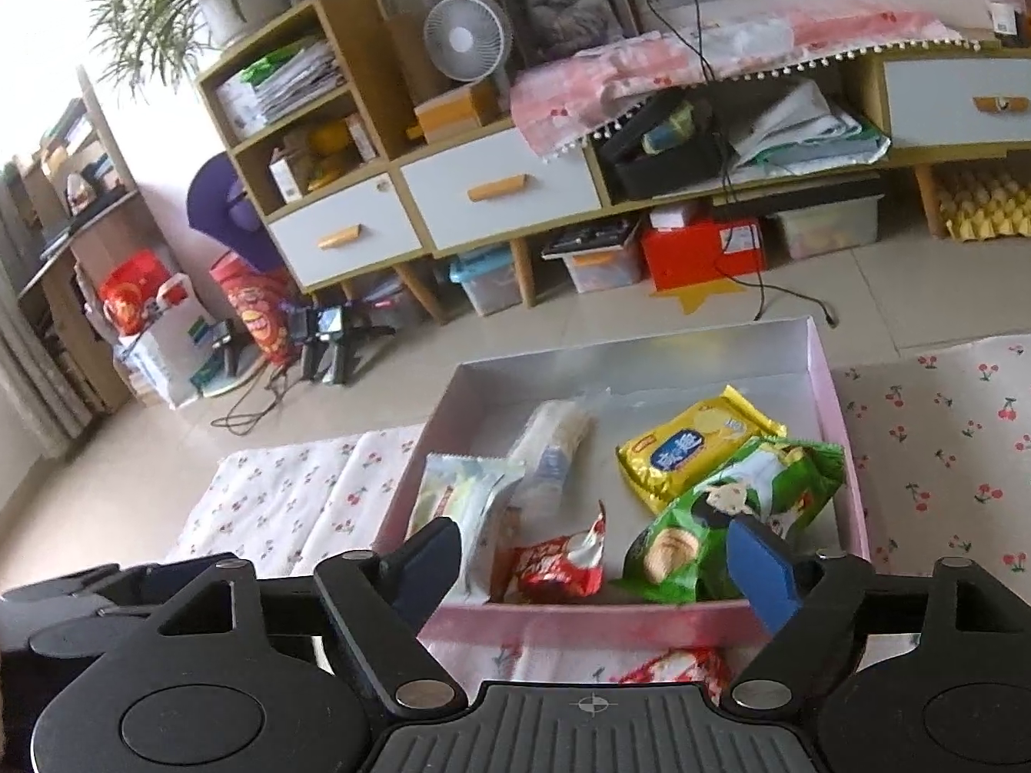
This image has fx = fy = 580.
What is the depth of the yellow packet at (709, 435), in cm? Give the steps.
Physical size ≈ 8.8 cm
Edge pixels: (629, 485), (755, 407)
Size in pixels = √((755 − 629)² + (485 − 407)²) = 148 px
Distance from the camera = focal length × physical size / size in pixels = 580 × 8.8 / 148 = 34.5 cm
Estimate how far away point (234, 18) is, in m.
0.855
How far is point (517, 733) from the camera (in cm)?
4.8
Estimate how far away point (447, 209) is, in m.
1.085
